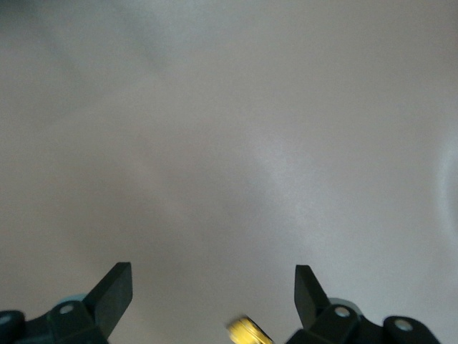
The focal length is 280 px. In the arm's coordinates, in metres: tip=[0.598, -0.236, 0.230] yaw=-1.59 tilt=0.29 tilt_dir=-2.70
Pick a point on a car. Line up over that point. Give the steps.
Car: at (247, 331)
Spot straight below the gripper: (201, 163)
Error right in the image ≈ 0.066 m
Error up in the image ≈ -0.333 m
Image right, in the arm's axes = (cos(yaw), sin(yaw)) = (cos(-1.59), sin(-1.59)) = (-0.019, -1.000)
Image up, in the arm's axes = (-sin(yaw), cos(yaw)) = (1.000, -0.019)
Move = error right * image right + error up * image up = 0.066 * (-0.019, -1.000) + (-0.333) * (1.000, -0.019) = (-0.334, -0.060) m
New position = tip + move = (0.598, -0.236) + (-0.334, -0.060) = (0.264, -0.296) m
Length of the move = sqrt((-0.334)^2 + (-0.060)^2) = 0.339 m
Lined up before the move (within 0.02 m)? 0.339 >= 0.02, so no
